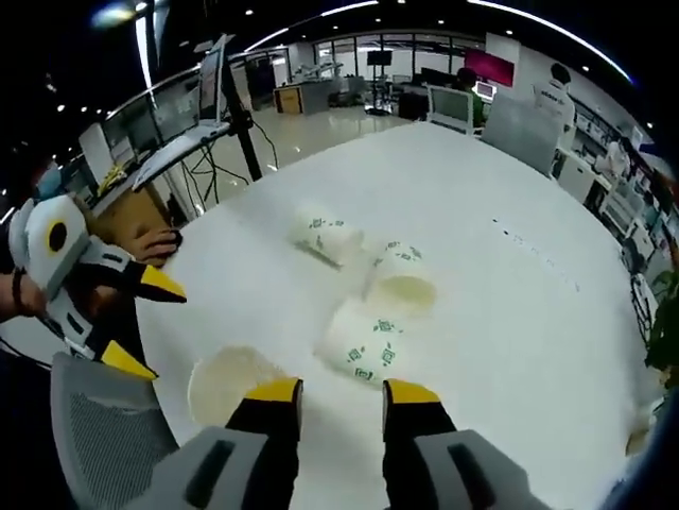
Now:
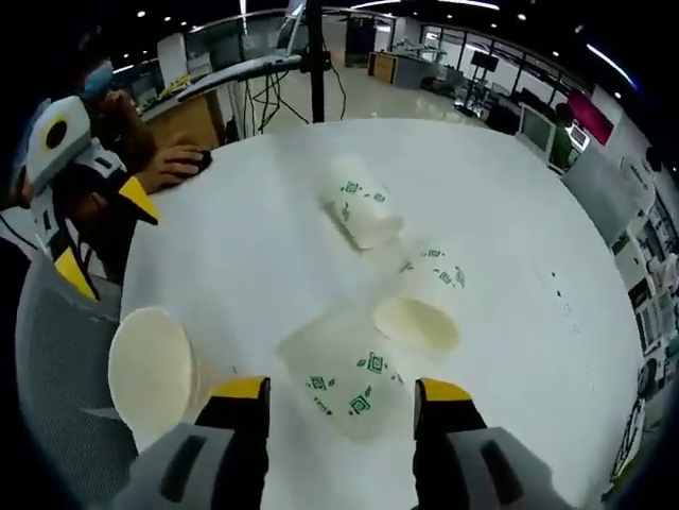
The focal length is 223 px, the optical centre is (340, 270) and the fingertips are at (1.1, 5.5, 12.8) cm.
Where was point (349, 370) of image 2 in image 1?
[370, 337]
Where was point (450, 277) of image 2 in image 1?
[409, 255]
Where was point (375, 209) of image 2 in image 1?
[340, 232]
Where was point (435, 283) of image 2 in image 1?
[400, 262]
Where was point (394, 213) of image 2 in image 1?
[354, 229]
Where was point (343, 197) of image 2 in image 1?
[313, 232]
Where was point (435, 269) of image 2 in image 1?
[396, 254]
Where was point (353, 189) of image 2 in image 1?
[318, 224]
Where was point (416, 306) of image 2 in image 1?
[394, 281]
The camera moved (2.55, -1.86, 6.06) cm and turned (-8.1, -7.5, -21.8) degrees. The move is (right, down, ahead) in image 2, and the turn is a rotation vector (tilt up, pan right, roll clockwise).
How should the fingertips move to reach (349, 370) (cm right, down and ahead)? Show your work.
In image 1: (370, 337)
Lens distortion: too large to triangulate
Depth by eye: about 11.7 cm
Right of the camera: about 0.5 cm
Down from the camera: about 5.6 cm
Offset = (right, down, depth) - fingertips = (0.5, 5.6, 11.7) - (1.1, 5.5, 12.8) = (-0.6, 0.1, -1.1) cm
Would closing now pinch that exact spot? yes
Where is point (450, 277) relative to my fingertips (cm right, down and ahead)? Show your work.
In image 1: (409, 255)
Lens distortion: small
Corrected for the turn = (409, 255) rotated by (8.1, 7.5, 21.8) degrees = (450, 256)
Disparity in y = 256 - 277 = -21 px
Pixels from centre = 256 - 270 = -14 px
Depth = (focal length * move down - pixels from centre * move ahead) / disparity = (223 * (-1.86) - (-14) * 6.06) / (-21) = (-414.78 - (-84.84)) / (-21) = -329.94 / (-21) = 15.7 cm
Right of the camera: about 8.4 cm
Down from the camera: about 0.5 cm
Offset = (right, down, depth) - fingertips = (8.4, 0.5, 15.7) - (1.1, 5.5, 12.8) = (7.3, -5.0, 2.9) cm
Would closing now pinch that exact spot? no
